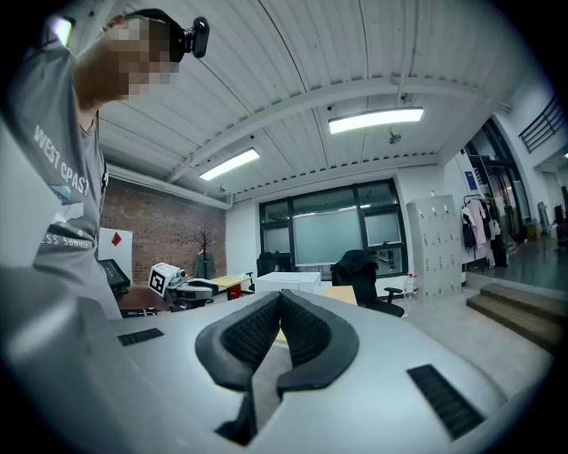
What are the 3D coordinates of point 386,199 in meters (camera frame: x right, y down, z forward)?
(2.437, -0.595, 2.625)

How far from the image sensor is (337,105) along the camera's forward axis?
1304 mm

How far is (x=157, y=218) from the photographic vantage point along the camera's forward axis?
222.6 centimetres

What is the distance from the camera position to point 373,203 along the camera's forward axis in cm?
277.3

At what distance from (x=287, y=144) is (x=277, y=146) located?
0.597 feet

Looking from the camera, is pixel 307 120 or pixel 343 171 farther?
pixel 343 171

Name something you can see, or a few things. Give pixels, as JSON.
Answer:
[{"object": "microwave", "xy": [287, 282]}]

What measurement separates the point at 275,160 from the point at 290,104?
129.4cm

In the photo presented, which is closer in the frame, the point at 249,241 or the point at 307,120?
the point at 307,120

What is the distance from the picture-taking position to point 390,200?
2.58 m

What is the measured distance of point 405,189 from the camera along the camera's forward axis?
2206mm

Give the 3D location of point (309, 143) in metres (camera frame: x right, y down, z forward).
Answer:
(0.474, -1.383, 2.050)

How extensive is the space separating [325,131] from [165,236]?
142.01 inches

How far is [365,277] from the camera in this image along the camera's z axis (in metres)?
1.40

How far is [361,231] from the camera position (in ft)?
9.29

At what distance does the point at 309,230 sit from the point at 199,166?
115.60 inches

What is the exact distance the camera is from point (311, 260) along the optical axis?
3.38 m

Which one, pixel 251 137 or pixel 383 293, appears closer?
pixel 251 137
